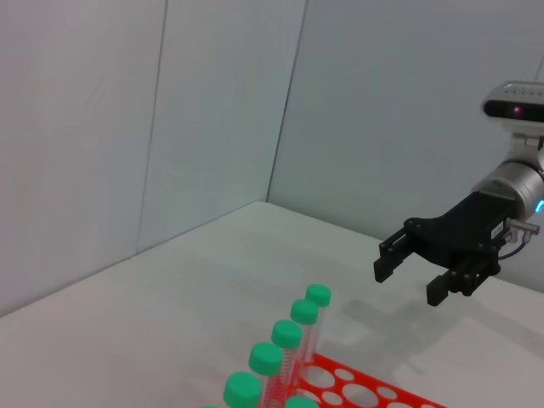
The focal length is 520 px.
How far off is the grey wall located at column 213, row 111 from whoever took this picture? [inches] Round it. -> 29 in
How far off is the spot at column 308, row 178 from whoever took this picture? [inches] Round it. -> 39 in
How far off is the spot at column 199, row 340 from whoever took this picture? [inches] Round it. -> 21 in
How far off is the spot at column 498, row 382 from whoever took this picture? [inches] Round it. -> 22 in
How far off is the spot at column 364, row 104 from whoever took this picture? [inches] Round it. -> 36 in
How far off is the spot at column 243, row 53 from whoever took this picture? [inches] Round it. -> 30 in
